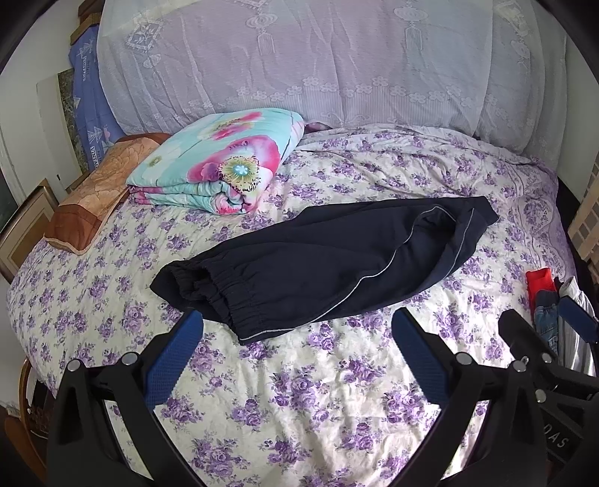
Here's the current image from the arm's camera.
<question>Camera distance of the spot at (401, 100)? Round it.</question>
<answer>21in</answer>
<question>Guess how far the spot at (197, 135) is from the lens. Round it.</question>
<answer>25in</answer>
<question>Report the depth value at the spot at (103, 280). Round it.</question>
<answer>17in</answer>
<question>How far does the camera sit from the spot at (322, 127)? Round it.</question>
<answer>28in</answer>
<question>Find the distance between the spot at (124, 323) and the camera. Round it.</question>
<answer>14in</answer>
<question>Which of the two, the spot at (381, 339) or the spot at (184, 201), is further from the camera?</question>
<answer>the spot at (184, 201)</answer>
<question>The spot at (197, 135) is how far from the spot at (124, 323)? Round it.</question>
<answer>23in</answer>
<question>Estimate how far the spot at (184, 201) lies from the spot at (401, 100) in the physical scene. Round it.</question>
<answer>26in</answer>
